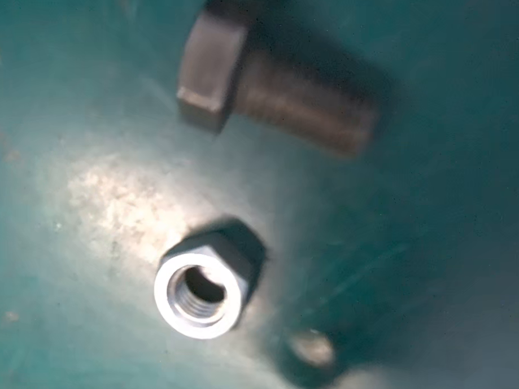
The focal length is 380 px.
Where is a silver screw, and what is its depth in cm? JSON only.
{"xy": [232, 77], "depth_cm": 7.4}
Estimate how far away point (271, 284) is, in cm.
10.7
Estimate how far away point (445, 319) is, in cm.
10.4
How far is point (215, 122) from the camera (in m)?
0.08
